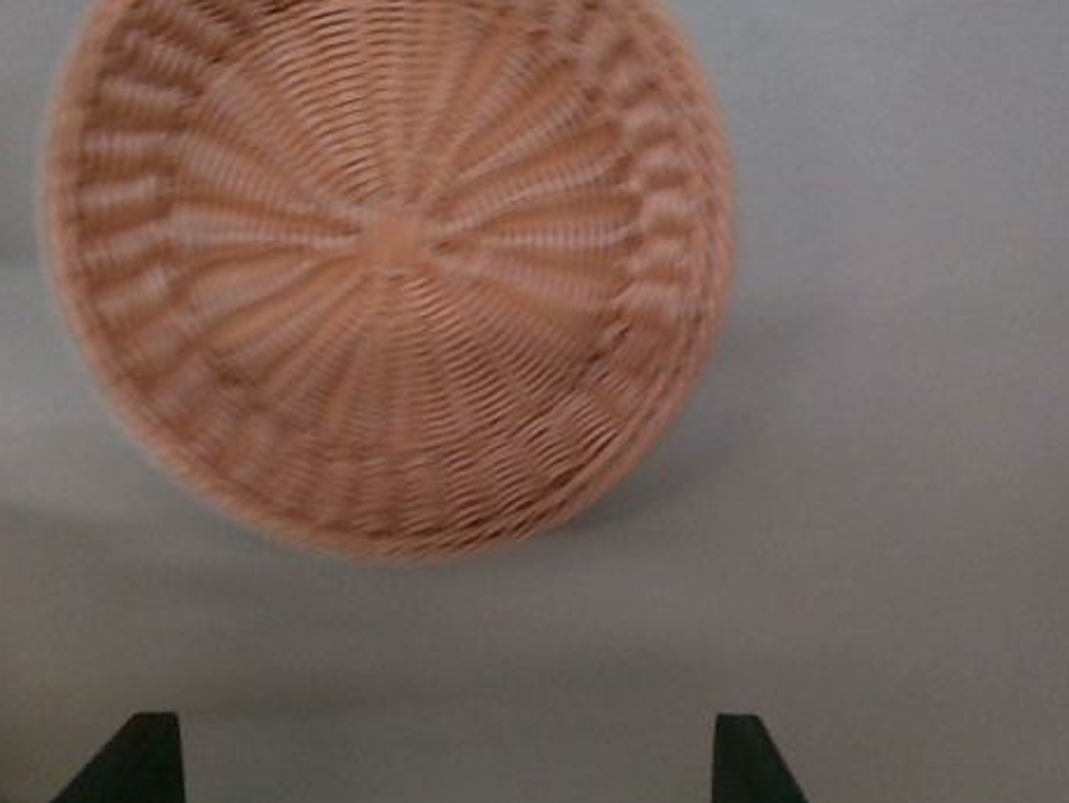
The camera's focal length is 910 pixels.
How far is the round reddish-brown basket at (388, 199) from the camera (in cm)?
38.4
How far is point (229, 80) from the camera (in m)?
0.405
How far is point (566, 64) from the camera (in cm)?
39.7
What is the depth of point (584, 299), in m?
0.431
